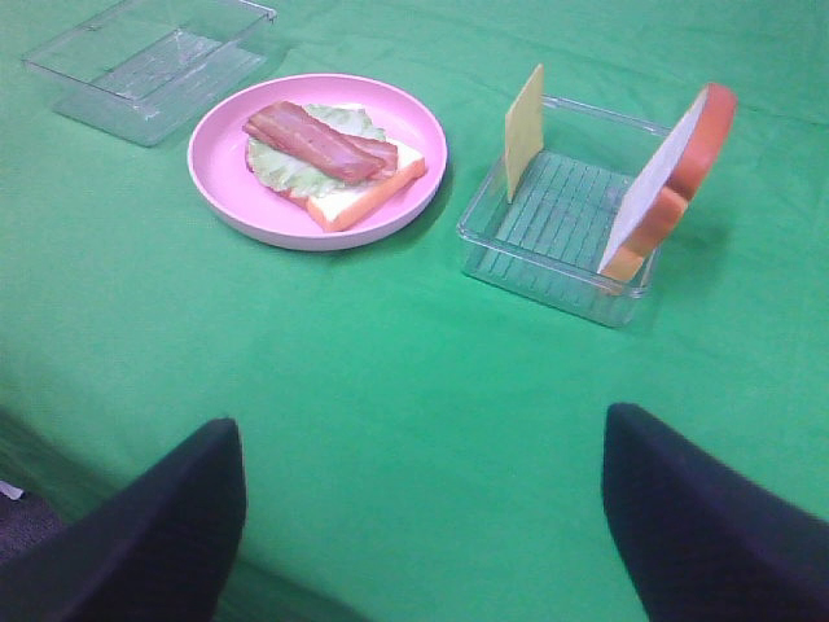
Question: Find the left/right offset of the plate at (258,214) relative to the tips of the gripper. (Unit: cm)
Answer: 11.3 cm left

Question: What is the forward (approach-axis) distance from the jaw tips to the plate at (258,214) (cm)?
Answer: 38.8 cm

